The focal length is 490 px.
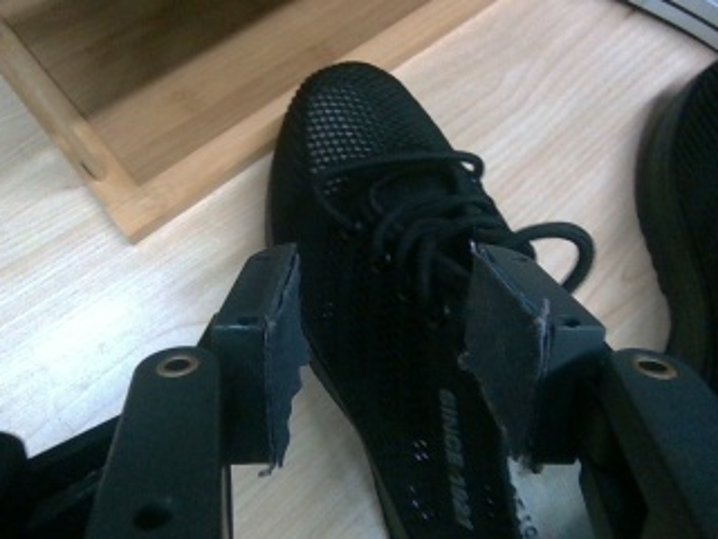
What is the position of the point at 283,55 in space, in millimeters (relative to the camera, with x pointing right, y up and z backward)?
(-45, 128, -288)

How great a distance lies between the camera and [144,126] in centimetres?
26.2

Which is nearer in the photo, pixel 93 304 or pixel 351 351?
pixel 351 351

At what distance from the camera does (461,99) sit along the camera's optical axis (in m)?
0.29

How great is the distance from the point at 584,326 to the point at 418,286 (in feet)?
0.28

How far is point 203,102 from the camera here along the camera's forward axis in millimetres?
271

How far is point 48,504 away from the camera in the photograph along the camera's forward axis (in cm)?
5.9

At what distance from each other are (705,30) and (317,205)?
29.3 cm

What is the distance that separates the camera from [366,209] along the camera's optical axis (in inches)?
7.05

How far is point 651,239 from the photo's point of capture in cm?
25.9

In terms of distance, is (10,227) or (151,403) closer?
(151,403)

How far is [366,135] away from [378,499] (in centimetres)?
15.4

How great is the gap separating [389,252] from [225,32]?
8.07 inches

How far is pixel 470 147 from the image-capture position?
28.0 centimetres

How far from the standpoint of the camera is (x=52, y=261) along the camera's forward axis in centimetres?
23.6

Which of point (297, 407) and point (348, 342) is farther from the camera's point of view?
point (297, 407)

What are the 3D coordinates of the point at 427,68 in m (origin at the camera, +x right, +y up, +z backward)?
(0.042, 0.123, -0.299)
